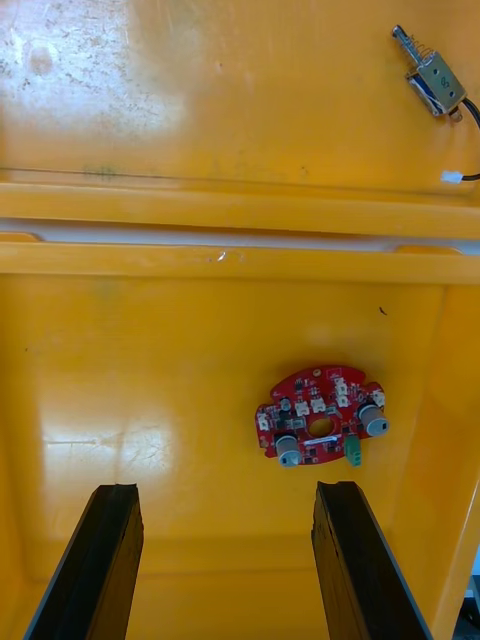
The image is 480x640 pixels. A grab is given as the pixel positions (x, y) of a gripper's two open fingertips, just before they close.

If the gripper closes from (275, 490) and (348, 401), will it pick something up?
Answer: No

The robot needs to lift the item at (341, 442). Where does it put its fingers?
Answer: [[260, 380], [386, 383]]

